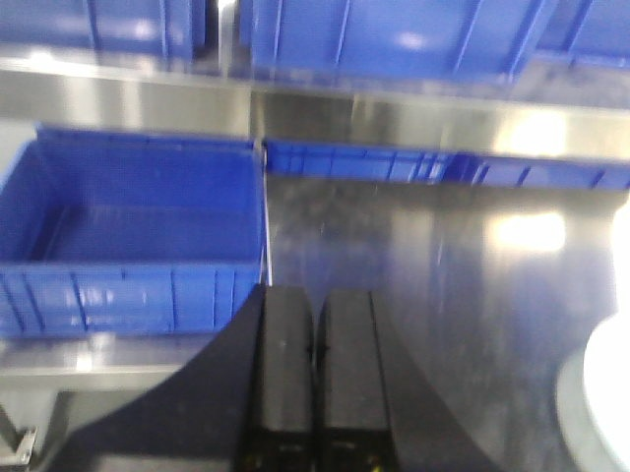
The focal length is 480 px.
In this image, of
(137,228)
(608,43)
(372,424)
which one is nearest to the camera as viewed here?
(372,424)

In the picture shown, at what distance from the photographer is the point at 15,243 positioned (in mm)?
851

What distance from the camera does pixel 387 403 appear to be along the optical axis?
0.08 metres

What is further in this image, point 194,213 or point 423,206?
point 194,213

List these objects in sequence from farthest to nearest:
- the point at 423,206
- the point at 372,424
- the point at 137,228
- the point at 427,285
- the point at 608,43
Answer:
the point at 137,228
the point at 608,43
the point at 423,206
the point at 427,285
the point at 372,424

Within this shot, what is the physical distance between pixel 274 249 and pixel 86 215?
71.9 cm

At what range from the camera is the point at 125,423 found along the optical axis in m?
0.07

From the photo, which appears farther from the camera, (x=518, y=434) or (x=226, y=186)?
(x=226, y=186)

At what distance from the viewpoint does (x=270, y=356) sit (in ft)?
0.31

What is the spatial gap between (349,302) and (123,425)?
0.195ft

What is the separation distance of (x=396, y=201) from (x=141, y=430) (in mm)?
462

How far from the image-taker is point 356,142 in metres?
0.52

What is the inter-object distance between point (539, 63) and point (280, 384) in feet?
2.13

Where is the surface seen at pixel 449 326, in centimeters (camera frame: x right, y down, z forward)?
(12.0, 9.1, 38.8)

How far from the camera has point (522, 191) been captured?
542mm

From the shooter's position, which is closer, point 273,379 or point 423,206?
point 273,379

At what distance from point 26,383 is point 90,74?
55.4 centimetres

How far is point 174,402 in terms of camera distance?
72 mm

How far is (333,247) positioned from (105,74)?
10.40 inches

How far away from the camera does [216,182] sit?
102.9 centimetres

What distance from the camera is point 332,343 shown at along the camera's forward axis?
9.7cm

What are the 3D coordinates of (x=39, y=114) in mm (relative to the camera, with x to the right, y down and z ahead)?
(-245, -95, 450)

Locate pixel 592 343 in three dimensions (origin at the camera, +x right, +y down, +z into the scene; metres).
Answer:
(0.238, 0.105, 0.390)
